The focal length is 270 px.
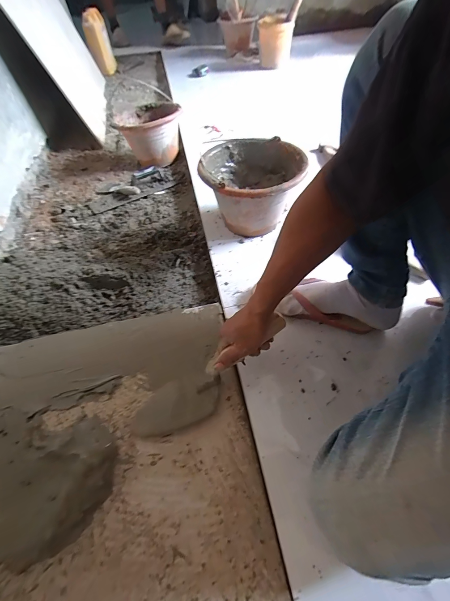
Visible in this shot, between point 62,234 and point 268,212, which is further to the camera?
point 62,234

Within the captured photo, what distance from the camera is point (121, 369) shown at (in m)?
0.512

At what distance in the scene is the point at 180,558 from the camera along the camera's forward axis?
354 mm

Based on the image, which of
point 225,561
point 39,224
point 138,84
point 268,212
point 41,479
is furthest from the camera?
point 138,84

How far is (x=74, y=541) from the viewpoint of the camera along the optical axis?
36.8cm

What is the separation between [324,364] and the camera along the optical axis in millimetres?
499

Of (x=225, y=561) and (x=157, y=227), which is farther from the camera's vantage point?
(x=157, y=227)

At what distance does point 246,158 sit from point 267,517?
76.5 centimetres

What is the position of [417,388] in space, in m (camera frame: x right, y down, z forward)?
(0.221, 0.100, 0.312)

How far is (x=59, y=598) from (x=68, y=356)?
340 millimetres

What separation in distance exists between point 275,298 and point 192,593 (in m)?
0.387

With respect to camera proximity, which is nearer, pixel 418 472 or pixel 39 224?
pixel 418 472

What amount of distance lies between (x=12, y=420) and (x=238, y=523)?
0.408 meters

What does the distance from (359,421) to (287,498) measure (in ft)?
0.532

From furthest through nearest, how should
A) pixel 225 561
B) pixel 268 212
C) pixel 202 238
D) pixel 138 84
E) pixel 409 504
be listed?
pixel 138 84 → pixel 202 238 → pixel 268 212 → pixel 225 561 → pixel 409 504

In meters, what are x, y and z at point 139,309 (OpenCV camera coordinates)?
(-0.198, 0.021, 0.629)

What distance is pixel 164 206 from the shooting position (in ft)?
3.018

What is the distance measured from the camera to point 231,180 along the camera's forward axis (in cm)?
74.7

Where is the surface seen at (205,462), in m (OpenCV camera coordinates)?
(-0.029, 0.248, 0.415)

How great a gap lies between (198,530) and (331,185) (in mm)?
471

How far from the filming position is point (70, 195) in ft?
3.365

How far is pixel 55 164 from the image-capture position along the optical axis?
1199mm

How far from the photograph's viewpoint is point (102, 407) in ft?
1.555
